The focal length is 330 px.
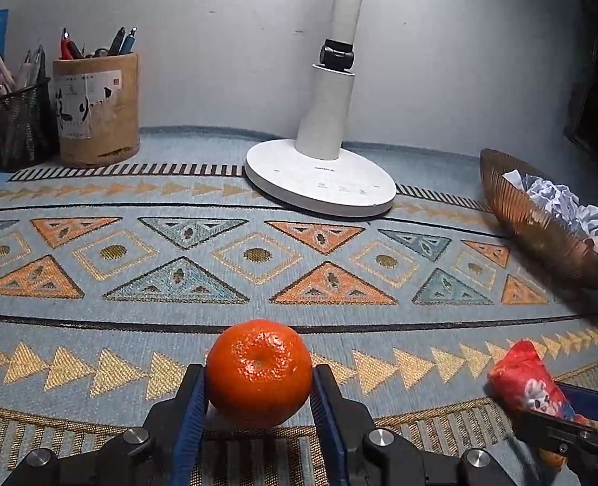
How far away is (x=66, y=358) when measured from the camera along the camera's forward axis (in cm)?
13.1

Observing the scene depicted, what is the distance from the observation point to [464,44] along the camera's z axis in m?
0.369

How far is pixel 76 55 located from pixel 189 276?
274mm

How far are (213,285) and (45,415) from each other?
123 millimetres

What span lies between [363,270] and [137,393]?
171 millimetres

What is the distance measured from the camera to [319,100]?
32.4 centimetres

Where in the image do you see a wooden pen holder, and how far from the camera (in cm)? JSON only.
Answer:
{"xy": [96, 111], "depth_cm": 26.9}

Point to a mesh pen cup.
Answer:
[14,124]

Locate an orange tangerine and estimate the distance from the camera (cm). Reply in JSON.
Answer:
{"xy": [259, 374], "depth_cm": 10.0}

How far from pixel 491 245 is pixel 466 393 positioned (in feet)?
0.716

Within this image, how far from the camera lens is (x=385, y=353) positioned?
18.0 cm

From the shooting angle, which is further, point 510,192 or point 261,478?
point 510,192

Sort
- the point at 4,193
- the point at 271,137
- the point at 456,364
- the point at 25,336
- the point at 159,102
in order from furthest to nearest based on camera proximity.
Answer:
the point at 271,137
the point at 159,102
the point at 4,193
the point at 456,364
the point at 25,336

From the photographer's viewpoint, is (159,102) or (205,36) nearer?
(205,36)

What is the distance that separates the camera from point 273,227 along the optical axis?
0.262 meters

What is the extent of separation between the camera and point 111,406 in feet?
0.390

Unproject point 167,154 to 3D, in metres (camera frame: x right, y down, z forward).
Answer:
(-0.145, -0.103, 0.347)

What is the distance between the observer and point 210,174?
1.052 ft

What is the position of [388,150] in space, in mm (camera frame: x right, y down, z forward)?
(130, -133, 455)

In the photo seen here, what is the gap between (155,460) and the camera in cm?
6.1
